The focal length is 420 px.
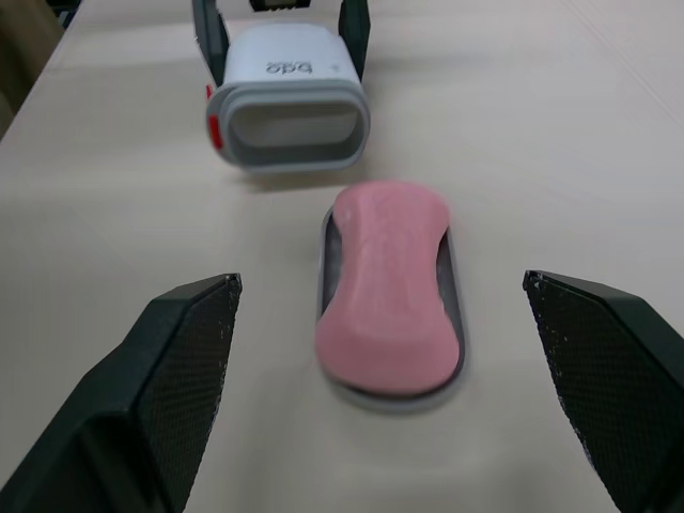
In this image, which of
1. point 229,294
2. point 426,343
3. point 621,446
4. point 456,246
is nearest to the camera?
point 621,446

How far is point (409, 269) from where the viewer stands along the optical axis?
0.158m

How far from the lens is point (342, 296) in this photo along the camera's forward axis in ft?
0.508

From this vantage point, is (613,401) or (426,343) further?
(426,343)

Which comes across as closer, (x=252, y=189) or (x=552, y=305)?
(x=552, y=305)

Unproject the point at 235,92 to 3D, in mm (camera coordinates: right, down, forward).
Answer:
(-49, -73, 185)

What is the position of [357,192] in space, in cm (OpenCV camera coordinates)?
(0.5, -2.9, 18.6)

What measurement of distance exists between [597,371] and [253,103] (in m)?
0.165

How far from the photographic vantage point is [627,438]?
67mm

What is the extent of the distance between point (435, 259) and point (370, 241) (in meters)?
0.029

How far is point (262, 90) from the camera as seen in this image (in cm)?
18.5

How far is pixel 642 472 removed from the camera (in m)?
0.065

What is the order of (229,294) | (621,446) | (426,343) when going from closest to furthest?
(621,446) < (229,294) < (426,343)

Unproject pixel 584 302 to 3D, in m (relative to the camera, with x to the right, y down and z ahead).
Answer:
(0.045, 0.008, 0.078)

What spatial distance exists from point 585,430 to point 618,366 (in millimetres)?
18

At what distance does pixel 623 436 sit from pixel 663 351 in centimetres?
1.6

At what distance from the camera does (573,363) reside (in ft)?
0.269

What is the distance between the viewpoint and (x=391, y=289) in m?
0.152

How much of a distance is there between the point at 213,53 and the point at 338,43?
6.5 cm

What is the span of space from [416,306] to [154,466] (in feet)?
0.336

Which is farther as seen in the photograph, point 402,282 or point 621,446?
point 402,282

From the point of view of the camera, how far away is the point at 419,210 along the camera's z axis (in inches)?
7.05

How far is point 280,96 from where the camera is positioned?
0.185m
